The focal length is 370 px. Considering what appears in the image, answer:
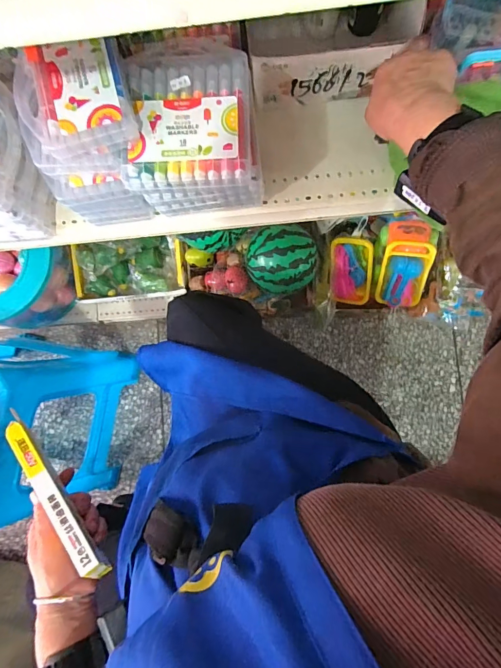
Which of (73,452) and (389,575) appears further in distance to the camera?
(73,452)

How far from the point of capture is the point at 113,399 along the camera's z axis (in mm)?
963

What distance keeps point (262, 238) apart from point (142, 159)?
0.379 m

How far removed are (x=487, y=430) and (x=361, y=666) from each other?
0.138m

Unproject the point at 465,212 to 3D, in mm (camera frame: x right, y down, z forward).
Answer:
(168, -95, 293)

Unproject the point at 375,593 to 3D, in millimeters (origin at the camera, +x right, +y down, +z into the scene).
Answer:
(54, 113, 162)

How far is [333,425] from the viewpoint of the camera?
15.37 inches

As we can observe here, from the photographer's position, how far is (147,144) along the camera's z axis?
40.6cm

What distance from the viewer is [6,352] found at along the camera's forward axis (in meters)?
1.081

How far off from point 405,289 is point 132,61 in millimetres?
624

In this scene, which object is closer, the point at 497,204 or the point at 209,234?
the point at 497,204

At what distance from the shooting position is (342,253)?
2.725 ft

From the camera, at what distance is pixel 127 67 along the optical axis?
1.412 ft

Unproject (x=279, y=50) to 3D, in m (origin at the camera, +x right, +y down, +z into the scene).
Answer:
(0.043, -0.422, 0.555)

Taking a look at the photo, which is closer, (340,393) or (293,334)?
(340,393)

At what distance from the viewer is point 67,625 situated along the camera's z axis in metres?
0.374

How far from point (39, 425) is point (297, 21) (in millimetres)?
1141

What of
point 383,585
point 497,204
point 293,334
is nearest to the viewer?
point 383,585

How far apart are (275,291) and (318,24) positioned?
0.437 metres

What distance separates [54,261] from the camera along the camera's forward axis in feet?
2.835

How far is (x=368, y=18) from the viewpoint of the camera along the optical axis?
0.528m

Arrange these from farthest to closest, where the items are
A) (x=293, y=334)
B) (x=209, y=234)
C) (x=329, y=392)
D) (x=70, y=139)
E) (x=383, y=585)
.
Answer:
(x=293, y=334)
(x=209, y=234)
(x=329, y=392)
(x=70, y=139)
(x=383, y=585)

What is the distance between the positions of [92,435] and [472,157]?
3.045 feet
